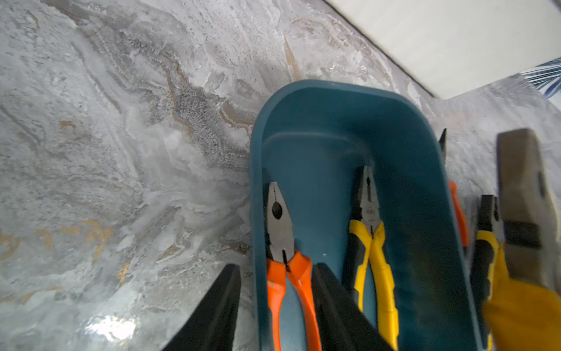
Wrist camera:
**Question:** What depth does the camera see the orange pliers seen at x=279, y=224 at? Use inches.
**Answer:** 6.1

**Question:** How far does the point at x=224, y=17 lie from the point of view of this shot? Use inches.
**Answer:** 7.5

**Question:** So how far is the point at x=126, y=166 from the orange pliers seen at x=279, y=224? Use inches.
**Answer:** 4.7

